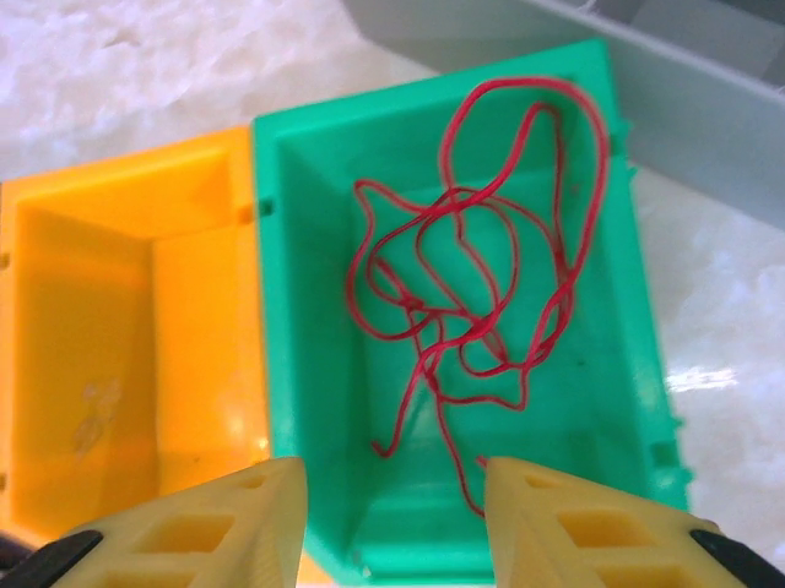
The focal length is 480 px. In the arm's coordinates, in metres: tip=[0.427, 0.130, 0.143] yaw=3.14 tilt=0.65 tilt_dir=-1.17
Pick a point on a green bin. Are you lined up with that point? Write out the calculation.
Green bin: pixel (613, 406)
Where the gripper would land if it went straight down: (475, 415)
Offset right in the picture ≈ 0.051 m
Offset up in the picture ≈ 0.008 m
Picture right, in the arm's axes = (cos(yaw), sin(yaw)) = (cos(3.14), sin(3.14)) = (-1.000, 0.002)
Picture up, in the arm's axes = (-sin(yaw), cos(yaw)) = (-0.002, -1.000)
Move = offset right · picture right + offset up · picture up = 0.051 · (-1.000, 0.002) + 0.008 · (-0.002, -1.000) = (-0.051, -0.008) m
Target = tip + move = (0.427, 0.130) + (-0.051, -0.008) = (0.376, 0.122) m
Length of the move = √((-0.051)² + (-0.008)²) = 0.052 m
Lined up (within 0.02 m)? 0.052 ≥ 0.02, so no
